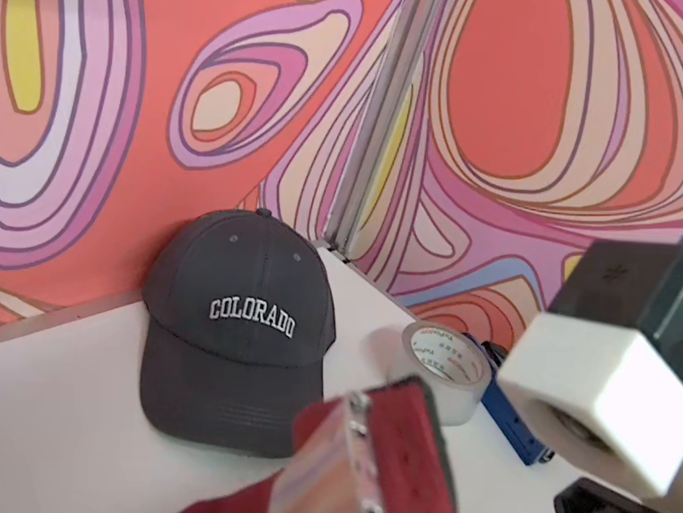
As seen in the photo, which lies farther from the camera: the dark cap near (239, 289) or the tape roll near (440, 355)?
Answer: The tape roll
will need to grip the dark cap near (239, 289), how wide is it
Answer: 17.5 centimeters
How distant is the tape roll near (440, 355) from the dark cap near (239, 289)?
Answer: 23.6 centimeters
